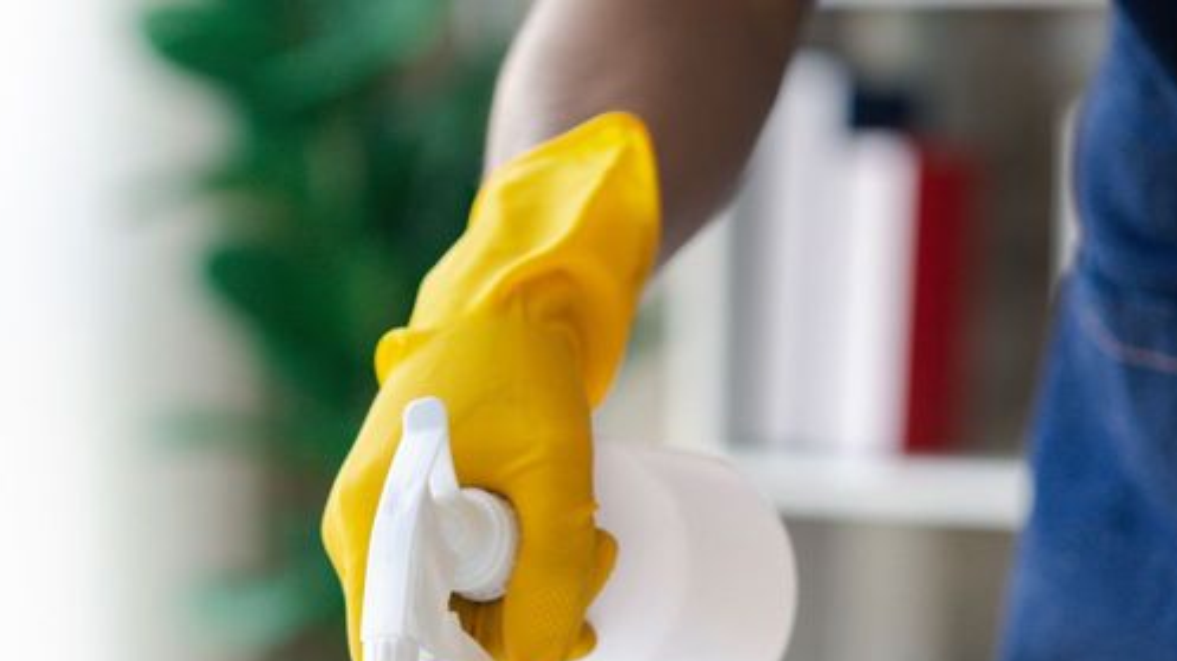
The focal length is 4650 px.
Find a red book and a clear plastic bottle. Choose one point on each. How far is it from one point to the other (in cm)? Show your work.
Red book: pixel (936, 299), depth: about 281.5 cm
Clear plastic bottle: pixel (642, 612), depth: about 167.1 cm
Gap in the image plane: about 32.5 cm
Depth gap = 281.5 - 167.1 = 114.4 cm
Straight-line distance = sqrt(gap in the image plane^2 + depth gap^2) = sqrt(32.5^2 + 114.4^2) = 118.9 cm
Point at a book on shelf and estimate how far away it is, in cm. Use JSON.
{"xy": [849, 276], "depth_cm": 282.8}
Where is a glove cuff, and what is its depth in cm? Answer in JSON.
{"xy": [555, 245], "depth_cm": 168.6}
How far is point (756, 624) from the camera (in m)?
1.694
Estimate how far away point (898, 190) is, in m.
2.778
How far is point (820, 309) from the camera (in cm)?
284.5
